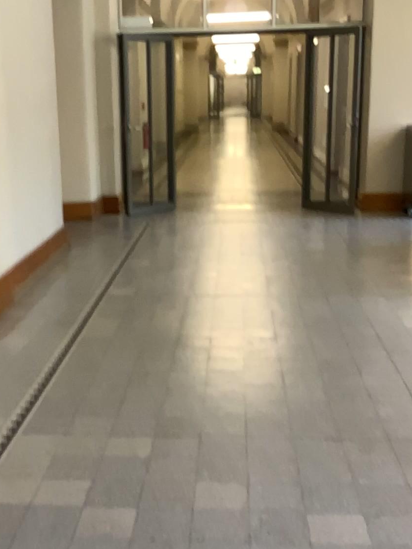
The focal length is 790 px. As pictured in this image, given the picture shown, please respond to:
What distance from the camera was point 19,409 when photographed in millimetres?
3772

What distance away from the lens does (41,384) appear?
411 cm

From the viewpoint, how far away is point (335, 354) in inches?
177

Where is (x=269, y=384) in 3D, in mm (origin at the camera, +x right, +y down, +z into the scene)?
(324, 561, 4080)

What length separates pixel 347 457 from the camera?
3.26 metres

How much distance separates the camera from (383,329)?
16.2 feet

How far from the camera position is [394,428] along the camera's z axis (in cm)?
354

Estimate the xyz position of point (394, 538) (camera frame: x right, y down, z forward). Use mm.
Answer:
(626, 879, 2684)

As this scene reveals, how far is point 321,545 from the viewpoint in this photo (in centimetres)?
264

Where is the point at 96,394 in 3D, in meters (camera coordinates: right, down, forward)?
(-0.55, 0.61, 3.96)

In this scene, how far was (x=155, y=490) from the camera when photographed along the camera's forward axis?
300 centimetres

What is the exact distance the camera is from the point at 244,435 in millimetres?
3478
